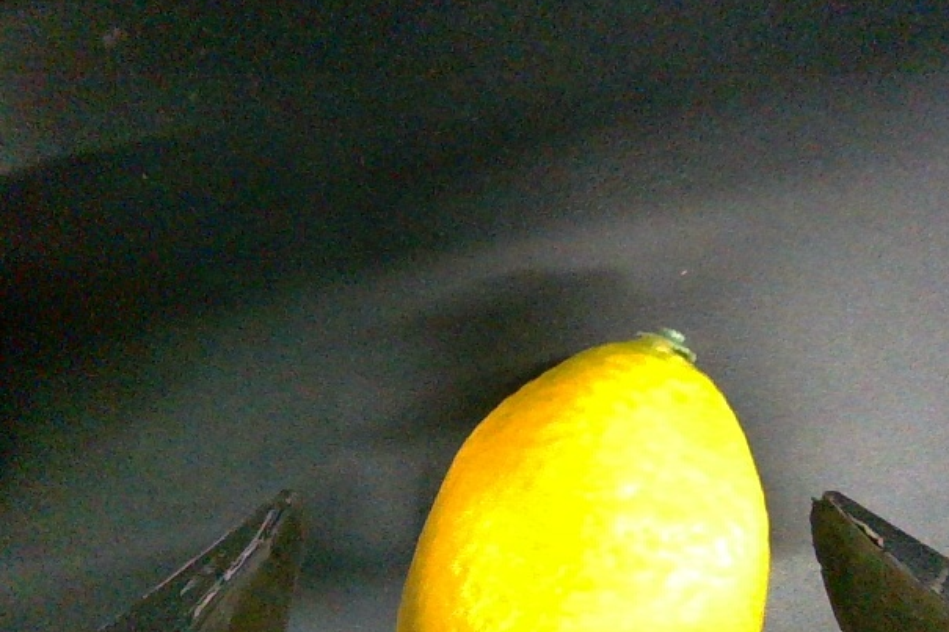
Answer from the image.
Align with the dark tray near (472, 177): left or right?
Going by the photo, left.

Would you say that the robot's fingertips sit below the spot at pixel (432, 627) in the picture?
No.

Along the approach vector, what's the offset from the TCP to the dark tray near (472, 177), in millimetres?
The dark tray near (472, 177): 49 mm.

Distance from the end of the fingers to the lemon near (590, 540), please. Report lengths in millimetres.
Around 24 mm to the lemon near (590, 540).

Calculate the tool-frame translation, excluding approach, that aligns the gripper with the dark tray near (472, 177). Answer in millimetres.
Move the gripper 14 mm left and 42 mm up.

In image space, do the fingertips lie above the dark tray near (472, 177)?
No.

